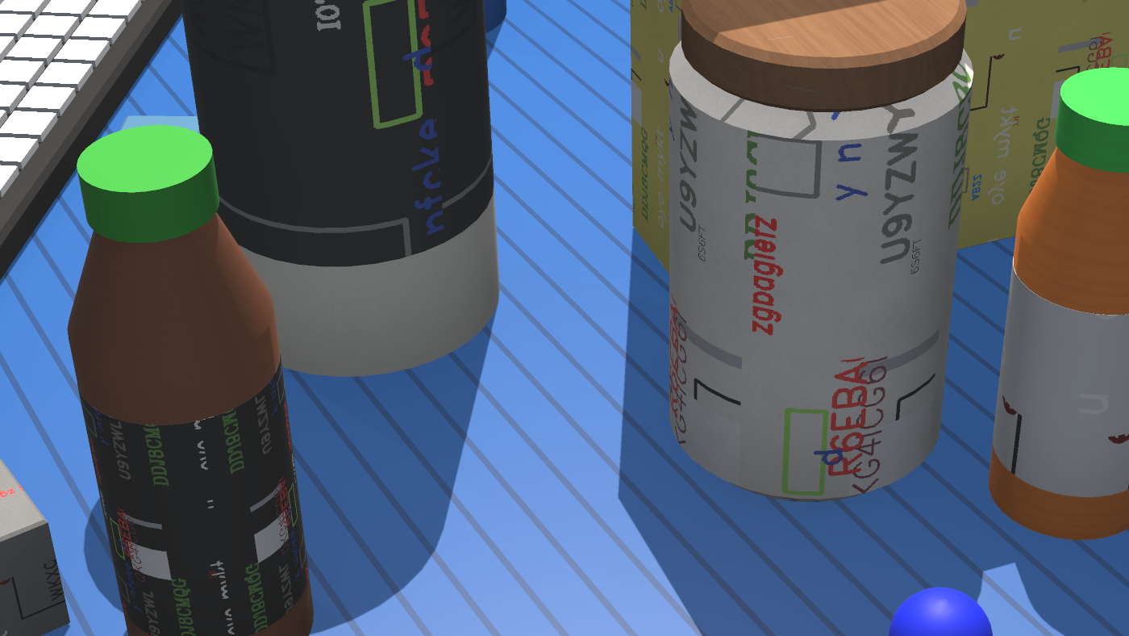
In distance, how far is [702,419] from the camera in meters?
0.57

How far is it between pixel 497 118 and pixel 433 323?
0.505 feet

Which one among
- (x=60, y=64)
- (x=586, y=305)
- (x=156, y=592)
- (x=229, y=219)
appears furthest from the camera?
(x=60, y=64)

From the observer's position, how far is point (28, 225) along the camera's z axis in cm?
69.4

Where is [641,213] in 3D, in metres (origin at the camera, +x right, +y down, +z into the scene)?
(0.026, -0.035, 0.681)

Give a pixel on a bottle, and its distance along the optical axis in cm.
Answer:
(185, 399), 46.7 cm

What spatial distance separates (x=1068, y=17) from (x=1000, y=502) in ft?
0.55

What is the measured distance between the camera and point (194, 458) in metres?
0.48

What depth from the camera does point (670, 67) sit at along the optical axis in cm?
53.3

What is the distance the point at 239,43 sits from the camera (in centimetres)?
57.0

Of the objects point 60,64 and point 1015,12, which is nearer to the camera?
point 1015,12

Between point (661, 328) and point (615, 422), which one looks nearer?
point (615, 422)

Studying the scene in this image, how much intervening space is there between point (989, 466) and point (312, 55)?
22.1 centimetres

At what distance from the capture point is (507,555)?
1.825 ft

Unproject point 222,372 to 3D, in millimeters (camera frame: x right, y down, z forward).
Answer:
(-78, 12, 468)

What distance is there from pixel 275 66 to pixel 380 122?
1.32 inches

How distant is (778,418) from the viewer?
54.9 centimetres

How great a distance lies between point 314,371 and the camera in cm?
62.8
